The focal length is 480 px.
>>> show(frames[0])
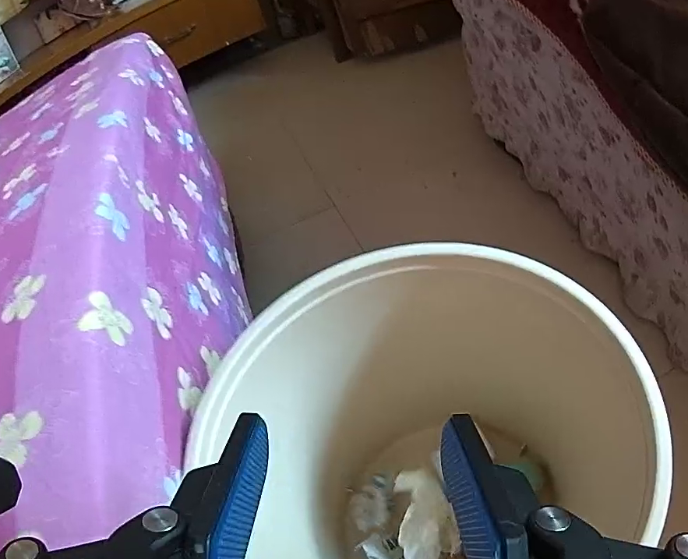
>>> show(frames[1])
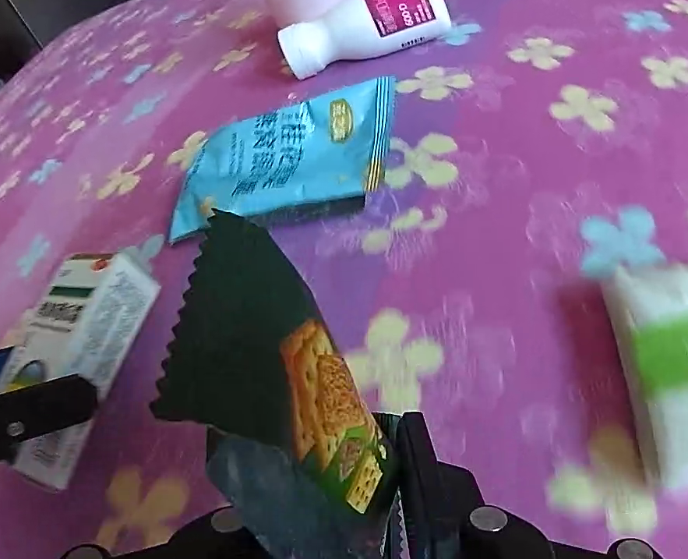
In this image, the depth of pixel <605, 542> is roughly 11.1 cm.
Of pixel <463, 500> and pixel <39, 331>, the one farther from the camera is pixel <39, 331>.
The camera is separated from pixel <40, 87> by 65.2 cm.
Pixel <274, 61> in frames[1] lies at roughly 35.2 cm from the camera.
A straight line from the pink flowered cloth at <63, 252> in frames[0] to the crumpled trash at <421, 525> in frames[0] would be 32.9 cm long.
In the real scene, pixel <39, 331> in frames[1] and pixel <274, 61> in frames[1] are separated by 27.1 cm, point to point.
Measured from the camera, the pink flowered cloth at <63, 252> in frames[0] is 27.7 cm away.
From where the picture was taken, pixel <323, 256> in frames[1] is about 21.0 cm away.
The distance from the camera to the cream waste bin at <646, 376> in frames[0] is 21.1 cm.
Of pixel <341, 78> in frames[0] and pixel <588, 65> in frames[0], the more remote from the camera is pixel <341, 78> in frames[0].
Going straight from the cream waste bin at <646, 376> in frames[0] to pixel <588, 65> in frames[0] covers 37.8 cm.
